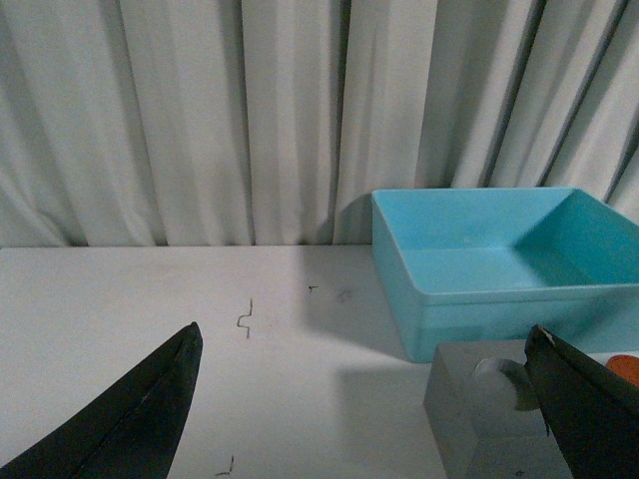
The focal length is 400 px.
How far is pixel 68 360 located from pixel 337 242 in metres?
0.384

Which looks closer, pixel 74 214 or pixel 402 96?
pixel 402 96

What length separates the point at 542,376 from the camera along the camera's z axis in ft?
0.305

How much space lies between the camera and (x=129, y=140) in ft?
1.732

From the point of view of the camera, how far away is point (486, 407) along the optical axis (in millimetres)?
286

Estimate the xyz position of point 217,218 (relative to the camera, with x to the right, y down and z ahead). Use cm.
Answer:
(-15.3, -4.1, 59.7)

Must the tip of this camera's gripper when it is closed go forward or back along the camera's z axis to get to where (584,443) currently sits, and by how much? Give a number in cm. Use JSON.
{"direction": "back", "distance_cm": 2.1}

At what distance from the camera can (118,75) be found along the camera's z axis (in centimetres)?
48.0

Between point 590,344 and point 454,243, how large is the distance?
235 millimetres

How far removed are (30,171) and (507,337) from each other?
641mm

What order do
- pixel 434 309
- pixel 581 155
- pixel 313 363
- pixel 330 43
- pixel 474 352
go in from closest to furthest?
pixel 474 352 < pixel 434 309 < pixel 313 363 < pixel 330 43 < pixel 581 155

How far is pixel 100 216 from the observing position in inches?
22.83

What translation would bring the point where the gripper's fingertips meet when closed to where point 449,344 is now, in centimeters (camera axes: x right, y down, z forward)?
(10.3, 6.4, 23.9)

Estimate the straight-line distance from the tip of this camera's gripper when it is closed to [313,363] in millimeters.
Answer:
347

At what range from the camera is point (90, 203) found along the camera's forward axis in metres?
0.564

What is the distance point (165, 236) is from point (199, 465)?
370 mm

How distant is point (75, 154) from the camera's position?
20.46 inches

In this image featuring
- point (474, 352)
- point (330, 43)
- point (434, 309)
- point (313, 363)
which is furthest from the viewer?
point (330, 43)

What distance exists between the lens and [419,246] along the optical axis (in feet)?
2.028

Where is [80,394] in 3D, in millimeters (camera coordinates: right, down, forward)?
(-240, 150, 396)

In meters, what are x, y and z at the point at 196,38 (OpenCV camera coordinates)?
(-0.141, -0.237, 0.453)

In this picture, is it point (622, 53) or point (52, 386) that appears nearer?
point (52, 386)

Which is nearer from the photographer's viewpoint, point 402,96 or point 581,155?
point 402,96

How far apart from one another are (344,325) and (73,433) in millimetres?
428

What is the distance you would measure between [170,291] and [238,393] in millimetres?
198

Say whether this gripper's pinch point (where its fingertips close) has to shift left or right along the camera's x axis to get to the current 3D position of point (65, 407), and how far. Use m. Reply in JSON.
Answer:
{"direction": "left", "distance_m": 0.255}

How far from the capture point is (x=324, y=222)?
607 millimetres
